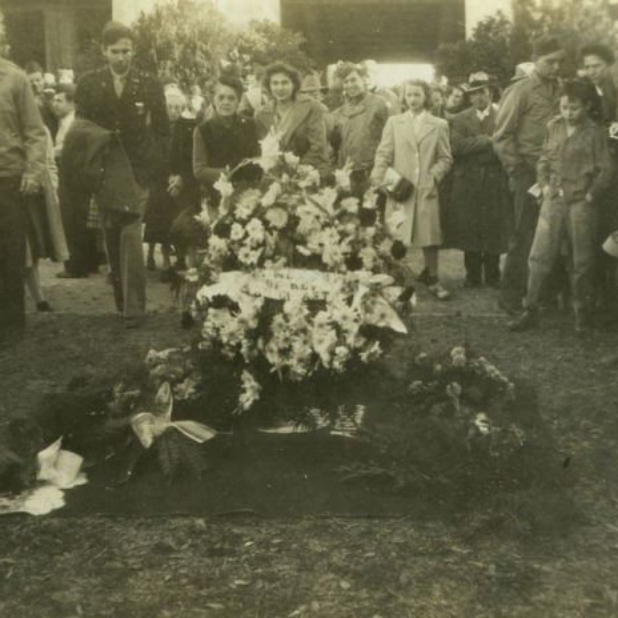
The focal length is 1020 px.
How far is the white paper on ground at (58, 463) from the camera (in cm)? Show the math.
Edges: (61, 437), (61, 489)
Real span ≈ 22.8 cm
Span in pixels = 489 - 437 = 52 px
Distance from the camera = focal length × real span / span in pixels = 1020 × 22.8 / 52 = 447.2 cm
